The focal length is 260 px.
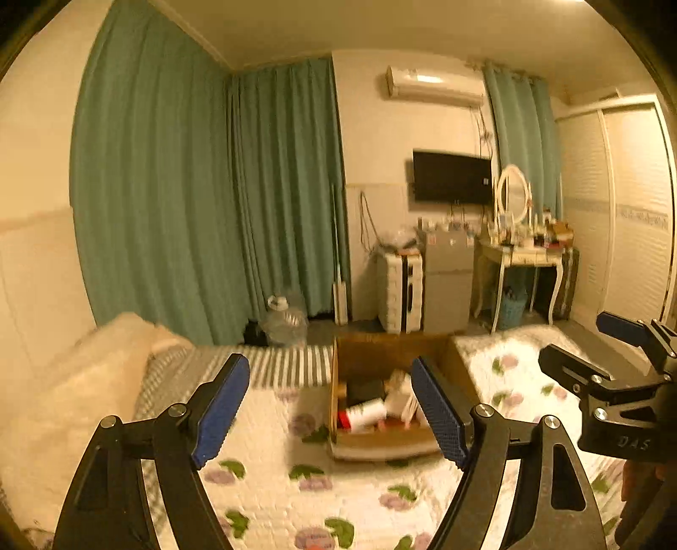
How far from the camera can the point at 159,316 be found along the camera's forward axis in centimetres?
105.2

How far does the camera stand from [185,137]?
1165 millimetres

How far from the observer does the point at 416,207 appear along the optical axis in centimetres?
188.6

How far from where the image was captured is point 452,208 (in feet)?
6.061

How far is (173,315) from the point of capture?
3.801 ft

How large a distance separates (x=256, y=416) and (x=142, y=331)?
0.447 m

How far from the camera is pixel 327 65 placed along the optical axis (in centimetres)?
159.0

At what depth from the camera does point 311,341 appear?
77.36 inches

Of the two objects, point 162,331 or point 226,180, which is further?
point 226,180

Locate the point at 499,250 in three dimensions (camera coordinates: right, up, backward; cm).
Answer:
(120.8, 27.4, -154.1)

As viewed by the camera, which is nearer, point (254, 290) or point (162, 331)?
point (162, 331)

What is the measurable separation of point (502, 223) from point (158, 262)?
7.658 feet

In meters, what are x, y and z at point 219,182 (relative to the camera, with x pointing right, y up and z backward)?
(-0.788, 0.777, -1.675)

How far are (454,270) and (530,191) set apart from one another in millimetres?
1139

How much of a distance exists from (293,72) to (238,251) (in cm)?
162.1

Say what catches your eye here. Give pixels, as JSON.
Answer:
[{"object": "pale blanket", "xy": [85, 380]}]

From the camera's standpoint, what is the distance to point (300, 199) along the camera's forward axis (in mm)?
1965

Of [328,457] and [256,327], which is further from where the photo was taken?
[256,327]
